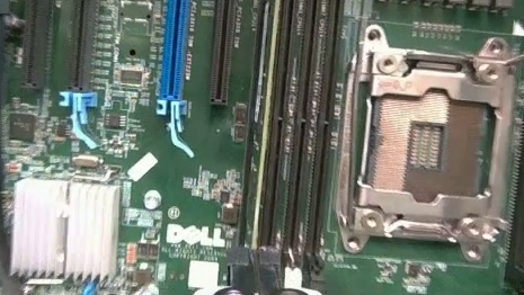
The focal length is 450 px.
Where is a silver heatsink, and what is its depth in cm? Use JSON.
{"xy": [64, 233], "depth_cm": 19.4}
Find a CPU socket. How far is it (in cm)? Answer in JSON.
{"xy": [427, 115], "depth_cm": 19.8}
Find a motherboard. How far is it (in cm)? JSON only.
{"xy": [267, 33], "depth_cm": 19.7}
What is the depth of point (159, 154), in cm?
20.1
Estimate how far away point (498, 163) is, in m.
0.20
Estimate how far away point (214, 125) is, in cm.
20.0
